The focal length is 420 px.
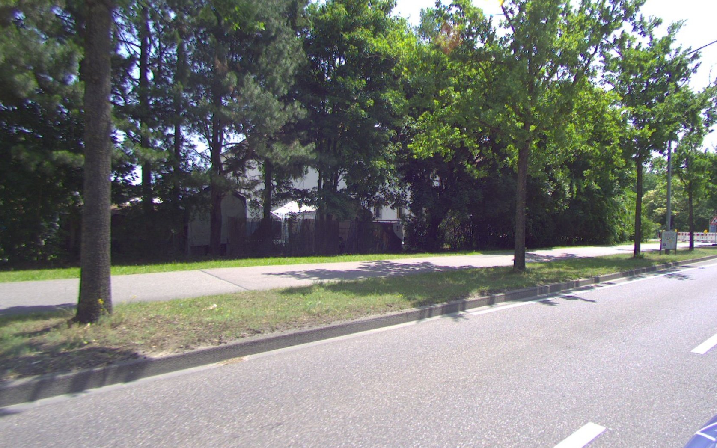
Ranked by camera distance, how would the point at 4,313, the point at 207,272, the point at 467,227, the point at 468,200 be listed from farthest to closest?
the point at 467,227 > the point at 468,200 > the point at 207,272 > the point at 4,313

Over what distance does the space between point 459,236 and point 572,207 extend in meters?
8.05

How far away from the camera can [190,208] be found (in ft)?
56.8

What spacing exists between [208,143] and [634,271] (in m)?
16.3

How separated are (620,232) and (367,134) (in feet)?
94.3

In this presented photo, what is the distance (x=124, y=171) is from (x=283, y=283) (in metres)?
8.83

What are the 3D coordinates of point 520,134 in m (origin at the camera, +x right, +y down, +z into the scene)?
(3.95, -2.11, 10.27)

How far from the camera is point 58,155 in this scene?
11605 millimetres

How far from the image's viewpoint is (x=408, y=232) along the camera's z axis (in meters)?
27.3

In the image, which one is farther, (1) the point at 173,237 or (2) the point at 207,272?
(1) the point at 173,237

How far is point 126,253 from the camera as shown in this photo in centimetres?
1630

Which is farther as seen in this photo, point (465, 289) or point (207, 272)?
point (207, 272)

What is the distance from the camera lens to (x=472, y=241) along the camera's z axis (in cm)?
2942

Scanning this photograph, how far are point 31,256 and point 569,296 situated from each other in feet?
54.9

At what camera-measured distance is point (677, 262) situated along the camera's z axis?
639 inches

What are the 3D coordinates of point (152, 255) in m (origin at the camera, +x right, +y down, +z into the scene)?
(-8.04, 1.19, 16.80)

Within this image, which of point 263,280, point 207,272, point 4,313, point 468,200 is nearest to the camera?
point 4,313

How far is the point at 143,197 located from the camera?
641 inches

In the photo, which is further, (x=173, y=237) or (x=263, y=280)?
(x=173, y=237)

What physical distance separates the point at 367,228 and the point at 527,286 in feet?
48.7

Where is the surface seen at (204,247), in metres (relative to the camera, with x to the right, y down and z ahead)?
(-7.72, 1.14, 21.60)

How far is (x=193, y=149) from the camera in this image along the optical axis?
17.7 metres

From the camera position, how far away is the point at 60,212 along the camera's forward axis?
724 inches
